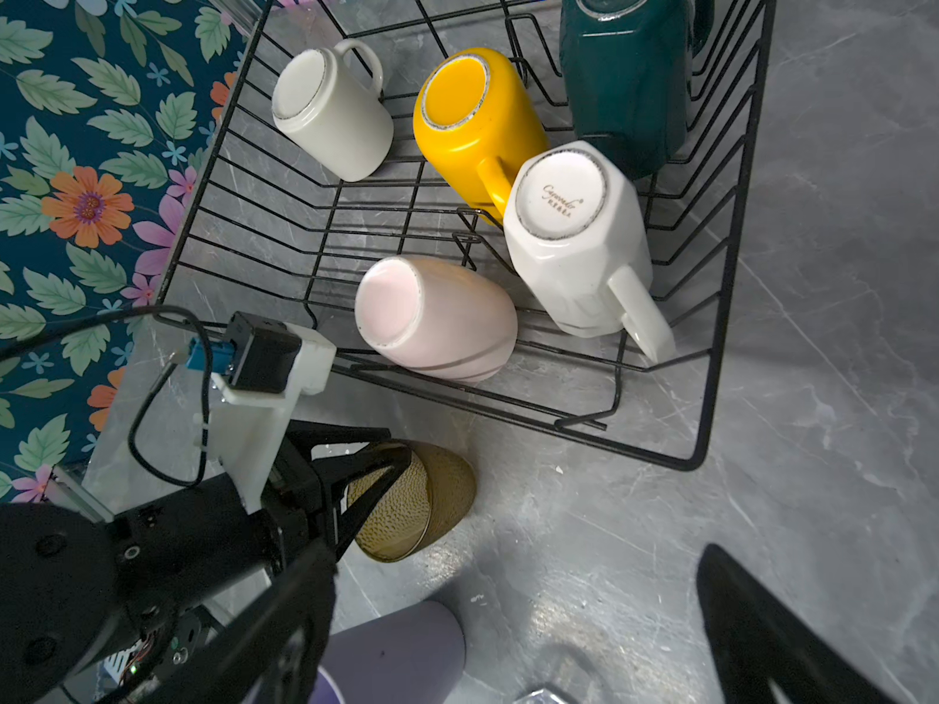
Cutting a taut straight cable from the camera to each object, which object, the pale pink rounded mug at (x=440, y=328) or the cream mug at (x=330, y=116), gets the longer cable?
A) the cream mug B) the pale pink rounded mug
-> A)
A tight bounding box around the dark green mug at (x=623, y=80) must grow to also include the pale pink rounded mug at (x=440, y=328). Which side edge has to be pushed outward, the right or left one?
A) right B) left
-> B)
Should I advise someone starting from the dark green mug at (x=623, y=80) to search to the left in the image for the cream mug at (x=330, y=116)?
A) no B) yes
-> B)
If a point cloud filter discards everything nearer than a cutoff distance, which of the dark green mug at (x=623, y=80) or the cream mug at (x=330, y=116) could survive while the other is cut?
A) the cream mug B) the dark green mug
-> A)
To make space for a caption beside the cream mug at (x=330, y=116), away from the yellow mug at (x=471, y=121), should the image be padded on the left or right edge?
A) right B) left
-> B)
